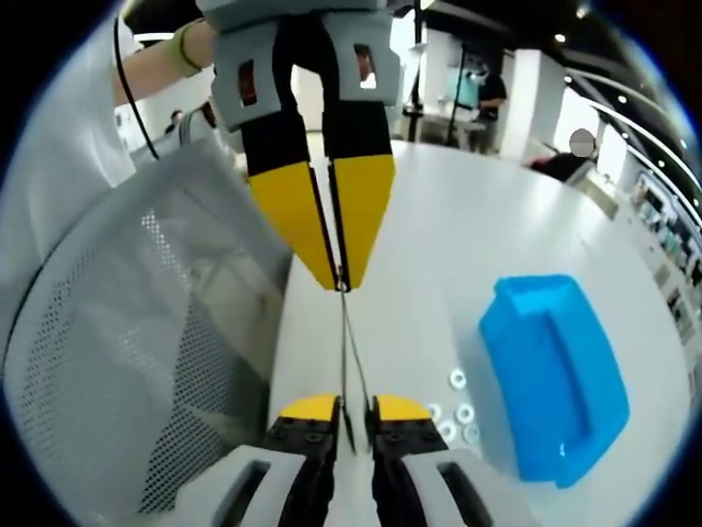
Need to know how much deeper pixel <439, 215> is than pixel <357, 193>. Tell me briefly.
=> Relative to pixel <357, 193>, pixel <439, 215> is further back by 240 mm.
Give me the depth of pixel <365, 85>. Tell me briefly.
=> The picture puts pixel <365, 85> at a depth of 61 mm.
camera to pixel <501, 272> distance pls
Tell me briefly.
=> The camera's distance to pixel <501, 272> comes out to 238 mm.
